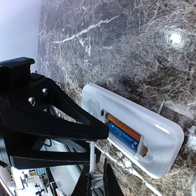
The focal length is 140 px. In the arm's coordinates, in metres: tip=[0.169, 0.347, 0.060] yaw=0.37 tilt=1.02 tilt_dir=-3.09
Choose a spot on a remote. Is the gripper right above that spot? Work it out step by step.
Remote: pixel (161, 143)
Where the gripper would land: (127, 155)
Offset right in the image ≈ 0.029 m
Offset up in the image ≈ 0.024 m
Image right, in the arm's axes = (cos(yaw), sin(yaw)) = (cos(0.37), sin(0.37)) = (0.932, 0.362)
Image up, in the arm's axes = (-sin(yaw), cos(yaw)) = (-0.362, 0.932)
Move = offset right * image right + offset up * image up = 0.029 * (0.932, 0.362) + 0.024 * (-0.362, 0.932) = (0.018, 0.033) m
Target = tip + move = (0.169, 0.347) + (0.018, 0.033) = (0.187, 0.380) m
Length of the move = sqrt(0.018^2 + 0.033^2) = 0.038 m
Lined up (within 0.02 m)? 0.038 >= 0.02, so no
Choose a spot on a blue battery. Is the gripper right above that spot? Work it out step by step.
Blue battery: pixel (124, 138)
Where the gripper would land: (127, 155)
Offset right in the image ≈ -0.008 m
Offset up in the image ≈ 0.014 m
Image right, in the arm's axes = (cos(yaw), sin(yaw)) = (cos(0.37), sin(0.37)) = (0.932, 0.362)
Image up, in the arm's axes = (-sin(yaw), cos(yaw)) = (-0.362, 0.932)
Move = offset right * image right + offset up * image up = -0.008 * (0.932, 0.362) + 0.014 * (-0.362, 0.932) = (-0.013, 0.010) m
Target = tip + move = (0.169, 0.347) + (-0.013, 0.010) = (0.156, 0.357) m
Length of the move = sqrt((-0.013)^2 + 0.010^2) = 0.016 m
Lined up (within 0.02 m)? 0.016 < 0.02, so yes
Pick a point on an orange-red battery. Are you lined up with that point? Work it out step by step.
Orange-red battery: pixel (123, 128)
Where the gripper would land: (127, 155)
Offset right in the image ≈ -0.010 m
Offset up in the image ≈ 0.023 m
Image right, in the arm's axes = (cos(yaw), sin(yaw)) = (cos(0.37), sin(0.37)) = (0.932, 0.362)
Image up, in the arm's axes = (-sin(yaw), cos(yaw)) = (-0.362, 0.932)
Move = offset right * image right + offset up * image up = -0.010 * (0.932, 0.362) + 0.023 * (-0.362, 0.932) = (-0.018, 0.018) m
Target = tip + move = (0.169, 0.347) + (-0.018, 0.018) = (0.151, 0.365) m
Length of the move = sqrt((-0.018)^2 + 0.018^2) = 0.025 m
Lined up (within 0.02 m)? 0.025 >= 0.02, so no
